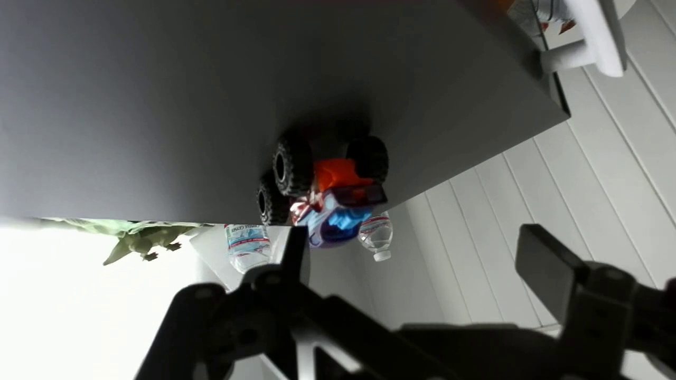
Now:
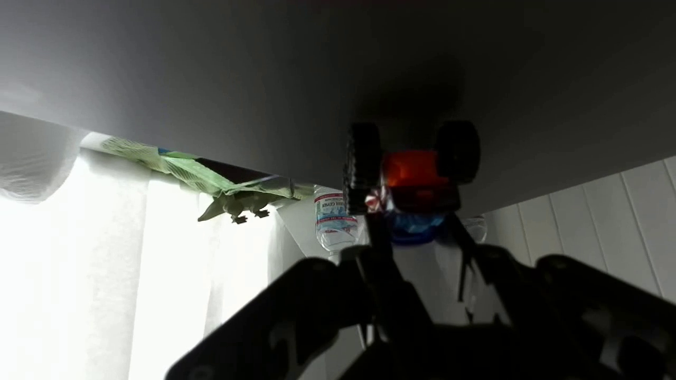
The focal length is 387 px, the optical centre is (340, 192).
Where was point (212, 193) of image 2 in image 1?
[115, 234]
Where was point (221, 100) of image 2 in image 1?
[59, 172]
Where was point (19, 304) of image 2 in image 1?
out of view
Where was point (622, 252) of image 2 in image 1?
[514, 224]
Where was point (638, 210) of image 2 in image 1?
[522, 186]
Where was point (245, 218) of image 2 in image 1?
[155, 254]
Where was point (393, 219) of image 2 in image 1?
moved
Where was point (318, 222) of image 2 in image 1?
[230, 248]
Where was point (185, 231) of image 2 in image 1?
[90, 279]
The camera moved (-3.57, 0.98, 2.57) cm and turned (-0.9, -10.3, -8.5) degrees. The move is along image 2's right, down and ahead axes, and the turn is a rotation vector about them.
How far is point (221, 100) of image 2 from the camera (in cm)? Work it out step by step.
In image 1: (59, 172)
Lens distortion: small
With the camera's turn undone = (59, 172) rotated by (0.9, 10.3, 8.5) degrees = (159, 136)
Parallax in x = 159 - 221 = -62 px
Pixels from centre = 159 - 340 = -181 px
Depth = (focal length * move right - pixels from centre * move ahead) / parallax = (387 * (-3.57) - (-181) * 2.57) / (-62) = (-1381.59 - (-465.17)) / (-62) = -916.42 / (-62) = 14.8 cm
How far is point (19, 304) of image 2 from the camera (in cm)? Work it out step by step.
In image 1: out of view, so can't triangulate
Depth by eye: about 53.2 cm
